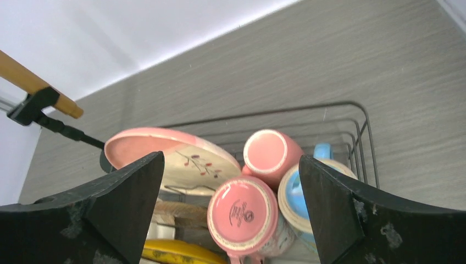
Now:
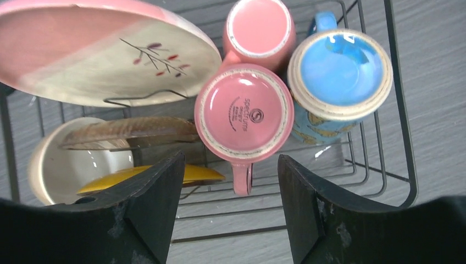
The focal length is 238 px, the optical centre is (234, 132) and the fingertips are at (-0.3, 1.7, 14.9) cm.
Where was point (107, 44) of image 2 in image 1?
[168, 153]
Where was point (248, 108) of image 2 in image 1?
[244, 209]
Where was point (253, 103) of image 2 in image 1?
[248, 206]
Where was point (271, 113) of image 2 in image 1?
[259, 216]
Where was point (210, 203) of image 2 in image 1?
out of view
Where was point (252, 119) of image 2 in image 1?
[245, 218]
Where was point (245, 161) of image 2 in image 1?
[234, 252]
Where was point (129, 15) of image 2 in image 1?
[177, 141]
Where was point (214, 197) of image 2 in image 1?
out of view
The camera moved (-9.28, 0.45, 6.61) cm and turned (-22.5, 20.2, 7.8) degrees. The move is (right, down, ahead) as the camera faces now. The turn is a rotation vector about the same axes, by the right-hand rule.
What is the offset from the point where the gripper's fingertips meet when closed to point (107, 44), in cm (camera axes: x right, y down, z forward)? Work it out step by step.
Same point in image 1: (168, 153)
Lens distortion: small
Corrected for the turn = (168, 153) rotated by (22.5, -20.2, -7.8) degrees = (54, 69)
Shift in x = 54 - 107 = -53 px
Pixels from centre = 54 - 234 = -180 px
Depth = (focal length × move right - pixels from centre × move ahead) / shift = (238 × (-9.28) - (-180) × 6.61) / (-53) = (-2208.64 - (-1189.8)) / (-53) = -1018.84 / (-53) = 19.2 cm
Right of the camera = (x - centre x) × depth / focal length = (107 - 234) × 19.2 / 238 = -10.2 cm
Down from the camera = (y - centre y) × depth / focal length = (44 - 132) × 19.2 / 238 = -7.1 cm
From the fingertips = (right, down, depth) - fingertips = (-10.2, -7.1, 19.2) - (-0.3, 1.7, 14.9) = (-9.9, -8.8, 4.3) cm
Between the fingers? no
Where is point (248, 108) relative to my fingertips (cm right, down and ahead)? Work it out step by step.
Same point in image 1: (244, 209)
Lens distortion: small
Corrected for the turn = (244, 209) rotated by (22.5, -20.2, -7.8) degrees = (162, 117)
Shift in x = 162 - 248 = -86 px
Pixels from centre = 162 - 234 = -72 px
Depth = (focal length × move right - pixels from centre × move ahead) / shift = (238 × (-9.28) - (-72) × 6.61) / (-86) = (-2208.64 - (-475.92)) / (-86) = -1732.72 / (-86) = 20.1 cm
Right of the camera = (x - centre x) × depth / focal length = (248 - 234) × 20.1 / 238 = 1.2 cm
Down from the camera = (y - centre y) × depth / focal length = (108 - 132) × 20.1 / 238 = -2.0 cm
From the fingertips = (right, down, depth) - fingertips = (1.2, -2.0, 20.1) - (-0.3, 1.7, 14.9) = (1.5, -3.7, 5.2) cm
Between the fingers? no
